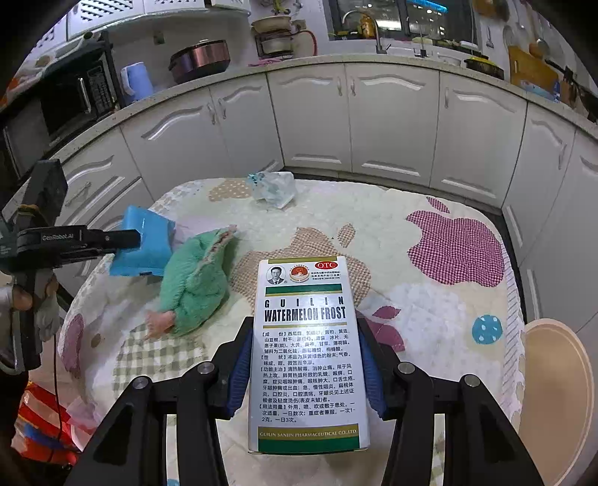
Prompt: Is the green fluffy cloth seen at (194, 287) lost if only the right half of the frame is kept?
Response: Yes

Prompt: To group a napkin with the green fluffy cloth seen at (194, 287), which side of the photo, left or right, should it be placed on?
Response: Left

